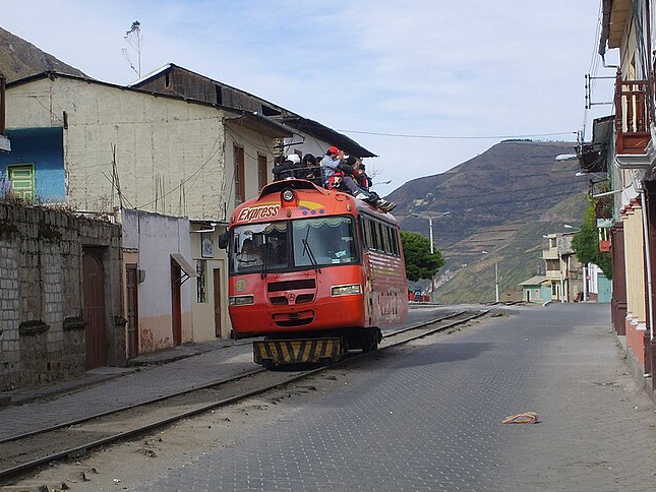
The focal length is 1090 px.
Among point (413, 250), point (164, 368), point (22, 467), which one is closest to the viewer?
point (22, 467)

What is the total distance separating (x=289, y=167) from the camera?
887 inches

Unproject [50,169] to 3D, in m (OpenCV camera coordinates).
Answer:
(-9.18, -2.54, 35.88)

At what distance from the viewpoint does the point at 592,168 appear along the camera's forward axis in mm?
41124

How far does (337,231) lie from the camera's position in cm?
1938

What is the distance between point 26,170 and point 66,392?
19648 millimetres

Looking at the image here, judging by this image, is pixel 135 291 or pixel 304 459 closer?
pixel 304 459

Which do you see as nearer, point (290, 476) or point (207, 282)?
point (290, 476)

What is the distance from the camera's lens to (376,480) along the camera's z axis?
9.56 m

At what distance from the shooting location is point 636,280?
20390 mm

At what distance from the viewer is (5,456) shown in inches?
420

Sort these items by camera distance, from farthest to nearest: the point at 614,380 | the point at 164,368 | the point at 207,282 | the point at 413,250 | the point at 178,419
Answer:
the point at 413,250 → the point at 207,282 → the point at 164,368 → the point at 614,380 → the point at 178,419

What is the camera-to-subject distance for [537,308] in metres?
56.8

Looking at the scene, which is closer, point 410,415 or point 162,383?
point 410,415

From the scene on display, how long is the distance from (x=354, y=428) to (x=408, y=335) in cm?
1851

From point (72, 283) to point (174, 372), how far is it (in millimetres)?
2717

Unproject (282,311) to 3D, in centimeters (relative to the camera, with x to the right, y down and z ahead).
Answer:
(-81, 116, 1932)

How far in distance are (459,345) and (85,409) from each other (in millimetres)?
13683

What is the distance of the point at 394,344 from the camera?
2690 cm

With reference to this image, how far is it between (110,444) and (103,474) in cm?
152

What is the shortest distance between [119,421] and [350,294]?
6.53 metres

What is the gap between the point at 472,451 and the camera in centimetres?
1110

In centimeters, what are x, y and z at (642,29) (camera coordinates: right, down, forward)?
(451, -310, 1575)
